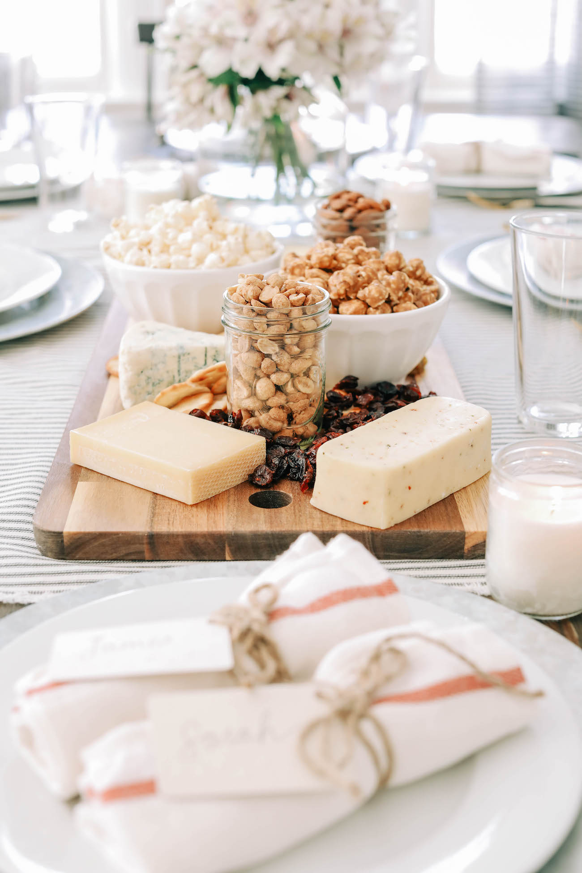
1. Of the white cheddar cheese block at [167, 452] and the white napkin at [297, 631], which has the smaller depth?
The white napkin is in front.
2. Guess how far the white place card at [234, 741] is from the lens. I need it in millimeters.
Somewhere near 609 millimeters.
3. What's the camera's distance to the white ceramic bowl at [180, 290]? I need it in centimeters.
That's 122.4 centimeters.
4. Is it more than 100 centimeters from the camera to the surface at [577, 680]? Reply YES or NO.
NO
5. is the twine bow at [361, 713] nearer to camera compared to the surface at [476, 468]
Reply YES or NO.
YES
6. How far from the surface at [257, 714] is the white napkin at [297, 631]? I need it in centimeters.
I get 6.4 centimeters.
